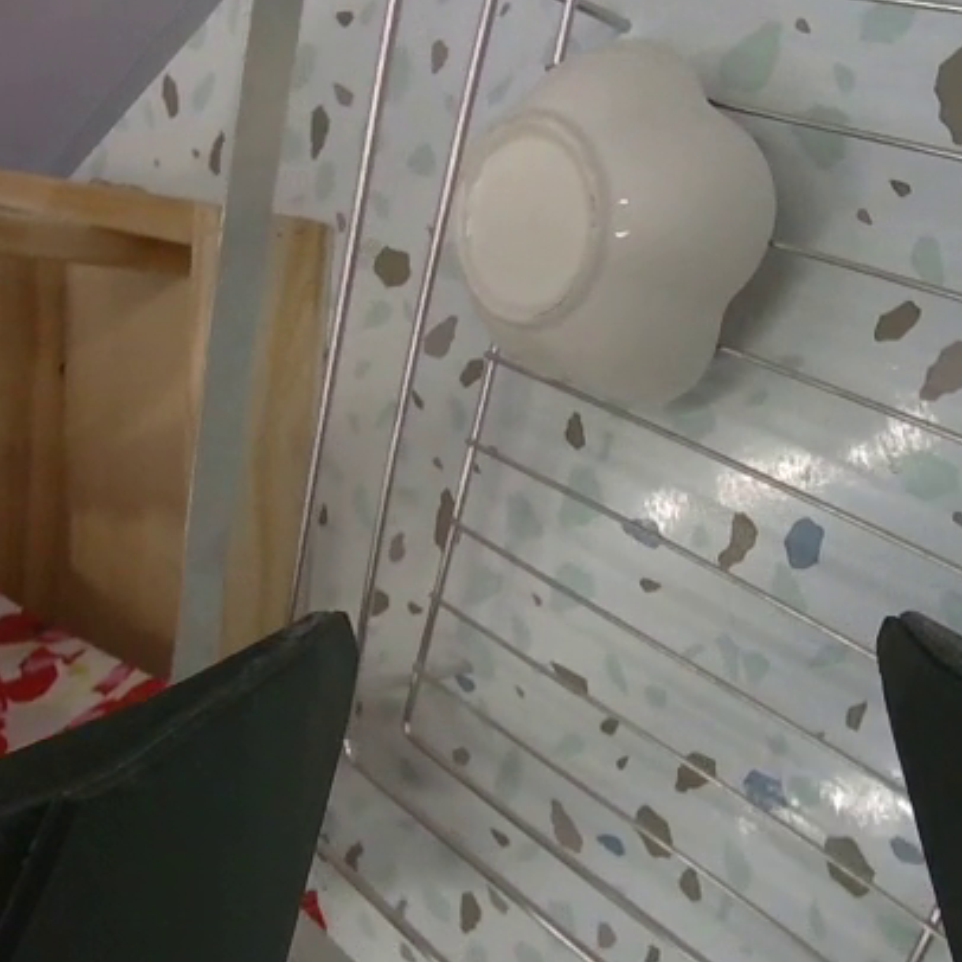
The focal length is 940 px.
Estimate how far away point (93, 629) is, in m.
0.535
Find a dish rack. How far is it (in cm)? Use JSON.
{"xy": [619, 854], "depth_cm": 33.4}
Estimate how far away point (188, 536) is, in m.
0.263
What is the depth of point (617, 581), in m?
0.319
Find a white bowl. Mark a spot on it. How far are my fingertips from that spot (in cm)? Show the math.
Where the fingertips would meet: pixel (611, 638), depth ~ 14.9 cm
White bowl: pixel (614, 204), depth ~ 22.5 cm
Forward = object depth - fingertip depth = 22.5 - 14.9 = 7.6 cm
Right of the fingertips ~ 0.0 cm
Down from the fingertips ~ -9.5 cm
Straight-line distance = sqrt(forward**2 + right**2 + down**2) = sqrt(7.6**2 + 0.0**2 + (-9.5)**2) = 12.2 cm
